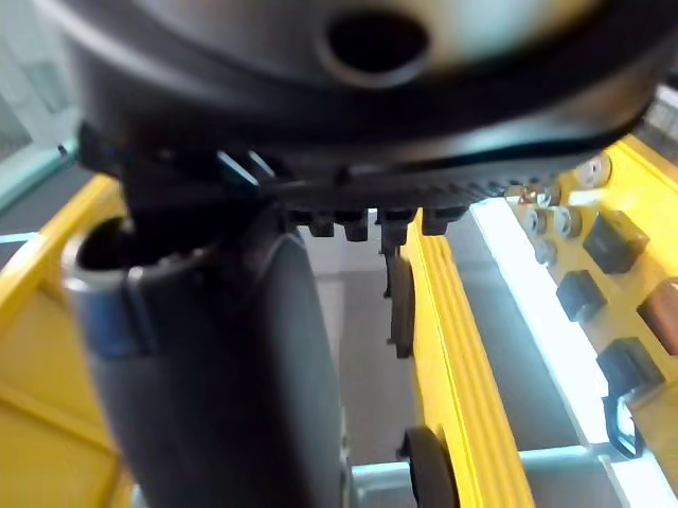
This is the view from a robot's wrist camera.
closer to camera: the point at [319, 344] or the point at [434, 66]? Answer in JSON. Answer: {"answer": "point at [434, 66]"}
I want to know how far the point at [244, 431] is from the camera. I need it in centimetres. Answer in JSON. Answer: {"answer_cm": 5.7}
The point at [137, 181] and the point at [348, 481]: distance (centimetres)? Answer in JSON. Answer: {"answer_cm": 10.8}
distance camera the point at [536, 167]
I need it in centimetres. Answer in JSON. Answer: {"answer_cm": 6.5}
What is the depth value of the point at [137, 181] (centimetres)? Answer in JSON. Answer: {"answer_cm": 5.5}
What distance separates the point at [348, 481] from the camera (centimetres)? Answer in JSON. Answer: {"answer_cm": 10.7}
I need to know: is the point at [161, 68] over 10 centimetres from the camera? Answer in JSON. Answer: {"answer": false}
